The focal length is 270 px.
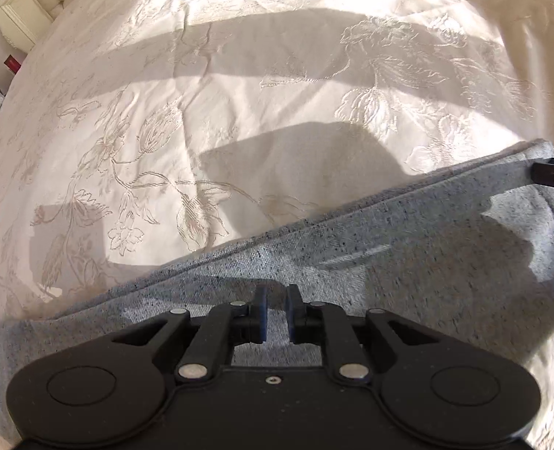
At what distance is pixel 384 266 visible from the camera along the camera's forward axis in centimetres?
17.1

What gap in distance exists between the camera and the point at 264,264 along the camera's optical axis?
186 millimetres

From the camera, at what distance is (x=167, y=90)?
26.3 centimetres

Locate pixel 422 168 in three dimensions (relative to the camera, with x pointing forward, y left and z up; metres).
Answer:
(0.183, -0.111, 0.043)

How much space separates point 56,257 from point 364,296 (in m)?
0.307

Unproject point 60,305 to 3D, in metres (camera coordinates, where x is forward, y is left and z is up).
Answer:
(0.206, 0.224, -0.083)

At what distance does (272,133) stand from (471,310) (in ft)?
0.666

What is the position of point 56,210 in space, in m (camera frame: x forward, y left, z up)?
(0.249, 0.266, 0.018)

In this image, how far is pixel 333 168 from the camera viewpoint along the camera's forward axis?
0.197 m

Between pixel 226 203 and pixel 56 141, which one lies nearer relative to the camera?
pixel 226 203

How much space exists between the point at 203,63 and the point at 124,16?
518mm

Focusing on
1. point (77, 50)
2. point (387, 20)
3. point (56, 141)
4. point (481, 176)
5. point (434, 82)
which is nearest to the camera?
point (481, 176)

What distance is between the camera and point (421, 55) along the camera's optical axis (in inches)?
8.33

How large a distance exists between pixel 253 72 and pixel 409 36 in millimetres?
182

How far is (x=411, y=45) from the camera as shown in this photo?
0.218m

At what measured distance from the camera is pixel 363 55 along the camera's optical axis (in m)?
0.223

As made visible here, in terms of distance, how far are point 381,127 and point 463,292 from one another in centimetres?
14.0

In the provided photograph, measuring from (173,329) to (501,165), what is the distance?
256mm

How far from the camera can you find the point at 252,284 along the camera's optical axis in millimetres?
183

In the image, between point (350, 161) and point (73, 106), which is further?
point (73, 106)

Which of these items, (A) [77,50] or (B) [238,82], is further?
(A) [77,50]

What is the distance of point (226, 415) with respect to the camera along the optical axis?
4.6cm

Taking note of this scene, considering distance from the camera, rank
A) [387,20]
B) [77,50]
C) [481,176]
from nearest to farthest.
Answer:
1. [481,176]
2. [387,20]
3. [77,50]
